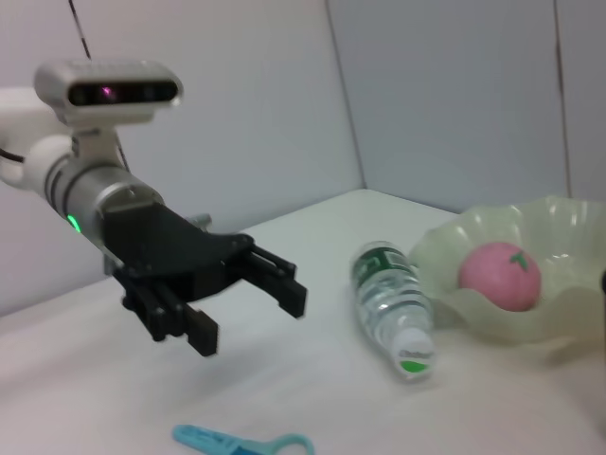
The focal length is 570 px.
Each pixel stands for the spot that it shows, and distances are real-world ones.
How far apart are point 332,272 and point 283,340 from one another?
0.142 meters

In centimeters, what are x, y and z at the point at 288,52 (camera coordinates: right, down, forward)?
(-3.1, -26.5, 86.6)

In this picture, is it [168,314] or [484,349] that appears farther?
[484,349]

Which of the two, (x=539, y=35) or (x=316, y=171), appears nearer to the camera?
(x=539, y=35)

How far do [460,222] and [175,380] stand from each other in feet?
1.020

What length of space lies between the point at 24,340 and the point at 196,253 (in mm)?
425

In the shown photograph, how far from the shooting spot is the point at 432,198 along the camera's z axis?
0.795m

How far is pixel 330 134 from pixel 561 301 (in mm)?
576

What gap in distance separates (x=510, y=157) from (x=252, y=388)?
14.95 inches

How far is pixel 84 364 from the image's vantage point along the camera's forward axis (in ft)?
1.918

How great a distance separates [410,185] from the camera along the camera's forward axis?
83.2 centimetres

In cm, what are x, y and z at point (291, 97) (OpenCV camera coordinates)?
(-2.8, -20.3, 88.4)

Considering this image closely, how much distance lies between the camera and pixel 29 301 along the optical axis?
820 mm

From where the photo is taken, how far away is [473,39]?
0.631 meters

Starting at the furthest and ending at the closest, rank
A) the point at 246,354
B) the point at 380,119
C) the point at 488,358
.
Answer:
the point at 380,119
the point at 246,354
the point at 488,358

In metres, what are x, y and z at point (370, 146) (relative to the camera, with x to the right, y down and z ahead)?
(0.096, -0.128, 0.892)

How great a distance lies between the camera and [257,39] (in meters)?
0.846

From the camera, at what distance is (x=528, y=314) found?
0.415 metres

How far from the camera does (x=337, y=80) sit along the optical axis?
0.902 meters

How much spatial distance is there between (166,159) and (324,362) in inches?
18.75

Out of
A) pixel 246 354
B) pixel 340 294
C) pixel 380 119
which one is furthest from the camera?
pixel 380 119

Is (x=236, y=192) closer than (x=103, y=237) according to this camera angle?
No

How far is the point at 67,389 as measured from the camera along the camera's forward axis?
21.49 inches
